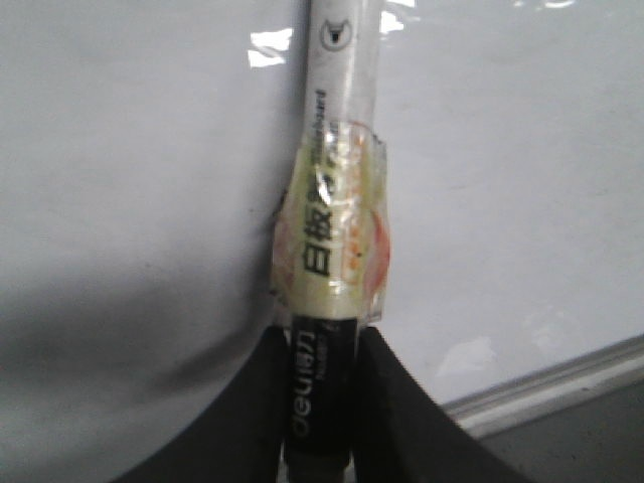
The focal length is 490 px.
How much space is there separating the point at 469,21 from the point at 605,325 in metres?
0.121

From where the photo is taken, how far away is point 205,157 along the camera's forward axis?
119 millimetres

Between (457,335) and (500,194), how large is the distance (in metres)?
0.049

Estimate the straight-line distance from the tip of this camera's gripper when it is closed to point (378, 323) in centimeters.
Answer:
3.9

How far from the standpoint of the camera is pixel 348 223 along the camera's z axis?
0.103m

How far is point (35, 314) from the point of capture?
0.125 meters

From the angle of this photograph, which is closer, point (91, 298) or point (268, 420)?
point (268, 420)

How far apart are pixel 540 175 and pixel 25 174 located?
134mm

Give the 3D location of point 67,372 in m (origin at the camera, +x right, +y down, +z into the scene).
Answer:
(-0.068, 0.040, 0.134)

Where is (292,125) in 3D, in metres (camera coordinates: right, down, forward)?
(-0.007, -0.023, 0.121)

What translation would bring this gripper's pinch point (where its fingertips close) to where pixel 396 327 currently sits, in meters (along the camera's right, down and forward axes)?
(0.023, 0.000, 0.038)

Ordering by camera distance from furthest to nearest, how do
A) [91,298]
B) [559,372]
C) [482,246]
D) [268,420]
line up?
[559,372], [482,246], [91,298], [268,420]

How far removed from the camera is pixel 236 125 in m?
0.118

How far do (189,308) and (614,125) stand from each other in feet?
0.427

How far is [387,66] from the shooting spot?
0.397 feet

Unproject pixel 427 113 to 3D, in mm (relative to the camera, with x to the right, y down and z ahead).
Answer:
(27, -28, 128)

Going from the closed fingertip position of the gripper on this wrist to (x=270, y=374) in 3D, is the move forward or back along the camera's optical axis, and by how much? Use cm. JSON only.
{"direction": "back", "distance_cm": 2.8}

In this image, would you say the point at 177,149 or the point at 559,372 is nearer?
the point at 177,149

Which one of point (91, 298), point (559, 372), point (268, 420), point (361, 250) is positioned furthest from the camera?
point (559, 372)

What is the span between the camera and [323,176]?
0.336 ft

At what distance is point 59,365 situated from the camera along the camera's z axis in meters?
0.133

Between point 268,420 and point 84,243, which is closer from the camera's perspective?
point 268,420

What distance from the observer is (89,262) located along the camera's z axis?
0.123 meters

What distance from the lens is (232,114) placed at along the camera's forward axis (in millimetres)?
117

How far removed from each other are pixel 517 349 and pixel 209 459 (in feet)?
0.442

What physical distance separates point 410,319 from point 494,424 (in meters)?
0.059

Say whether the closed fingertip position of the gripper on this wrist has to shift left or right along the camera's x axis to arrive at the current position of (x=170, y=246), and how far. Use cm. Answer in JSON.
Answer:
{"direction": "left", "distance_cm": 3.8}
